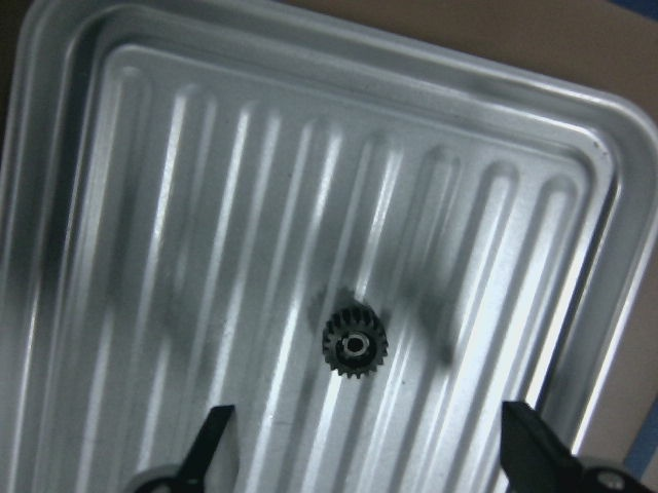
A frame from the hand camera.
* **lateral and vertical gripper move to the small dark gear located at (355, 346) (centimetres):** left: 0.4, up: 2.5
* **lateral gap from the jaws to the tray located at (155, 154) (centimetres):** left: 6.8
